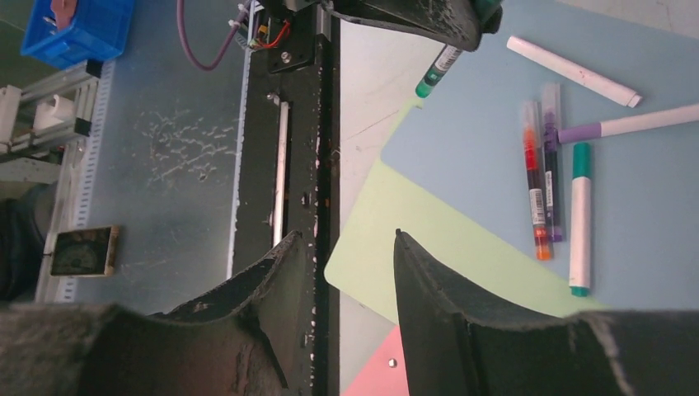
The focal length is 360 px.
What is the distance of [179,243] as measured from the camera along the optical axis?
19.08 inches

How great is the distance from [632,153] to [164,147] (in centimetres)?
57.6

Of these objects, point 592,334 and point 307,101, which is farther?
point 307,101

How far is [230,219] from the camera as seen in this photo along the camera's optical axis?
0.453m

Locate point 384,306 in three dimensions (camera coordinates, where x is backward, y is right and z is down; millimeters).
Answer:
(-338, 30, 103)

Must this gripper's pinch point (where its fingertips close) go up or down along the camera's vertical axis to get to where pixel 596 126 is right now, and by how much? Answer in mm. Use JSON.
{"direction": "up", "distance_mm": 75}

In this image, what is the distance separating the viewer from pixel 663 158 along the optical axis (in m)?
0.269

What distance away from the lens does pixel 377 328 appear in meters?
0.340

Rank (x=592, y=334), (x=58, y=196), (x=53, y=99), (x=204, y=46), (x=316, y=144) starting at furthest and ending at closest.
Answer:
(x=53, y=99)
(x=58, y=196)
(x=204, y=46)
(x=316, y=144)
(x=592, y=334)

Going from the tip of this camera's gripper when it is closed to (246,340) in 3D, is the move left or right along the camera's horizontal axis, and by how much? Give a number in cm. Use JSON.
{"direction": "left", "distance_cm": 1.8}

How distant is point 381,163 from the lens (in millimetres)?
377

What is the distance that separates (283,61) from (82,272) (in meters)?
0.450

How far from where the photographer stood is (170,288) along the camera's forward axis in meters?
0.474

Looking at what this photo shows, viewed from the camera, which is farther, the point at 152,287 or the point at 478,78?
the point at 152,287

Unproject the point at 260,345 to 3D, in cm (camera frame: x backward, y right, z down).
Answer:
(-7.5, -2.0, 3.1)

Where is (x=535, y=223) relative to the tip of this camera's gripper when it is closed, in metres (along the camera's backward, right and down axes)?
(-0.139, 0.151, 0.004)

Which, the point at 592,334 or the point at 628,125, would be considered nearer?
the point at 592,334

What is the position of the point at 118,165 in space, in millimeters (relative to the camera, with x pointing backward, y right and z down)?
(-587, -390, -55)

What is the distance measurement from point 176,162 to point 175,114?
84mm

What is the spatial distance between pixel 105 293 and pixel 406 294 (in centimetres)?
58.1

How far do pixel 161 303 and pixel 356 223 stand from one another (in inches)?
11.96

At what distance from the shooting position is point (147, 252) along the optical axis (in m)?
0.508

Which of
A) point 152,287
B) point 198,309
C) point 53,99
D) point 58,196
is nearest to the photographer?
point 198,309

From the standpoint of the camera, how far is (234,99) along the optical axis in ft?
1.632

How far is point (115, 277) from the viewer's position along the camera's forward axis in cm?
52.7

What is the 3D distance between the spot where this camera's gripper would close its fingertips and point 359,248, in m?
0.218

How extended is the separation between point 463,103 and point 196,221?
36.7cm
